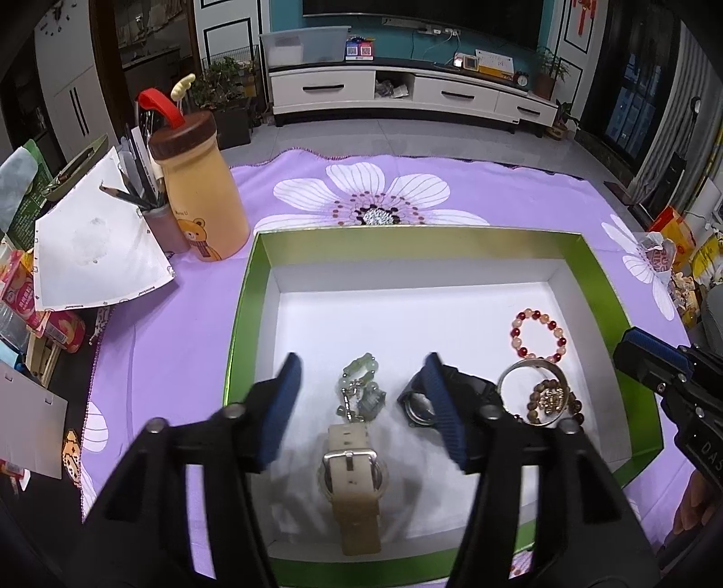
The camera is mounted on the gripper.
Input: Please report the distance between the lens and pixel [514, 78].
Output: Depth: 1.40 m.
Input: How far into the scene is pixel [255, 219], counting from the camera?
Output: The camera is 0.29 m from pixel [255, 219].
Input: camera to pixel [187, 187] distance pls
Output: Close to 0.19 m.
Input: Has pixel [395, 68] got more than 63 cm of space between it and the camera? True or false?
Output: true
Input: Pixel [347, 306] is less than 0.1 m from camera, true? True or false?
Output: false
